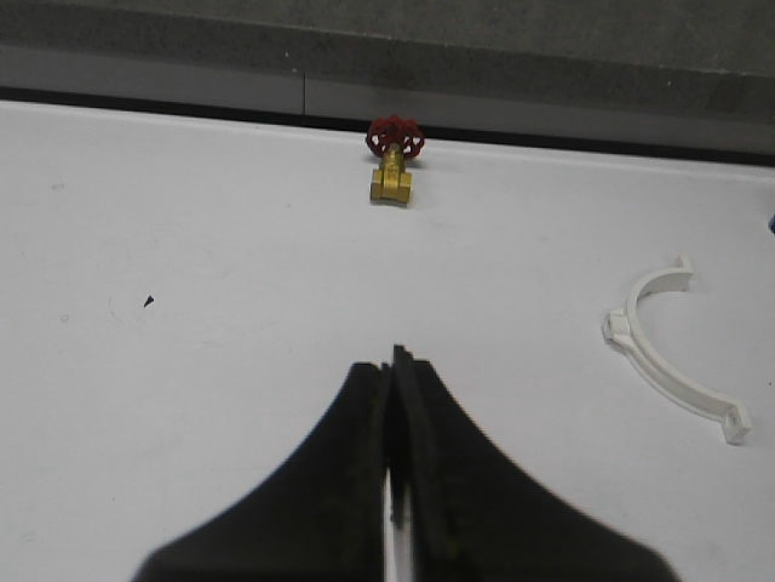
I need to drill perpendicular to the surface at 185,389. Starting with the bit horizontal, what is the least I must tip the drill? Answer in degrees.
90
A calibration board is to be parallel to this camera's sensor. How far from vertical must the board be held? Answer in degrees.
47
